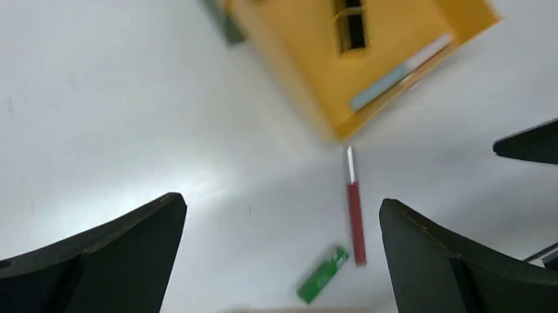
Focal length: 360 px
### I need the distance from the fingertips to the pale pencil near (398,76). Report lengths in centimetres.
Roughly 24.3 cm.

